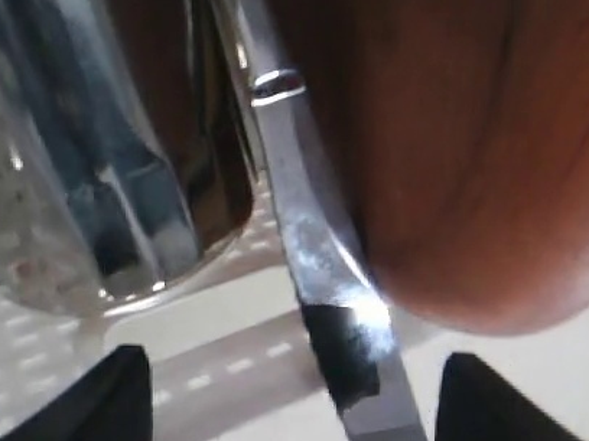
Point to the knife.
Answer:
(321, 264)

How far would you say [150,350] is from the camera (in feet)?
0.793

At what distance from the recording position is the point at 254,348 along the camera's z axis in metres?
0.160

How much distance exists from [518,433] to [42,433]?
5.8 cm

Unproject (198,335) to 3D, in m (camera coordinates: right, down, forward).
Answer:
(-0.034, 0.041, 0.251)

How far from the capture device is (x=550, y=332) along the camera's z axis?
1.317 feet

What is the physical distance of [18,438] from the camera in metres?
0.084

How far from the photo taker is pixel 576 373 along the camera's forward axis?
0.438 meters

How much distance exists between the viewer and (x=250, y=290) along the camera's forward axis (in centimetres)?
25.7

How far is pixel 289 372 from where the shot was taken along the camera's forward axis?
15.8 centimetres

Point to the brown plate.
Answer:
(494, 123)

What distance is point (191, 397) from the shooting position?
149mm

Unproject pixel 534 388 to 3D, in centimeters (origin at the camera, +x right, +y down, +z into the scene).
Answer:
(13.8, 9.7, 41.4)

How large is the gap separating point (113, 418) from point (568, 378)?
15.51 inches

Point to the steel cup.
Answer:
[77, 123]
